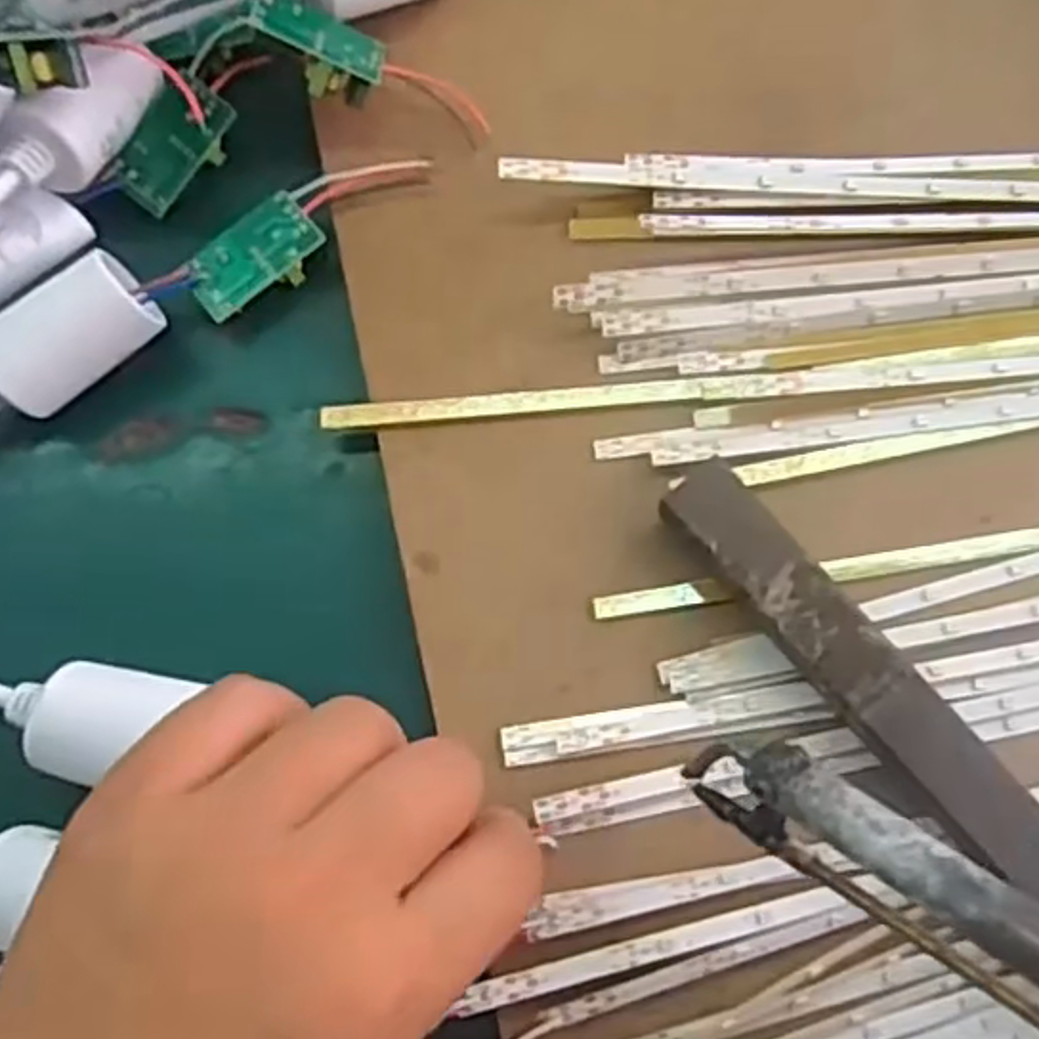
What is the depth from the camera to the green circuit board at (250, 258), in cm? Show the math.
Edge pixels: (197, 305), (314, 216)
Actual size across the view ≈ 4.2 cm
Size in pixels = sqrt((314 - 197)^2 + (305 - 216)^2) = 147 px
Focal length ≈ 1070 px
Depth = focal length * actual size / size in pixels = 1070 * 4.2 / 147 = 30.6 cm
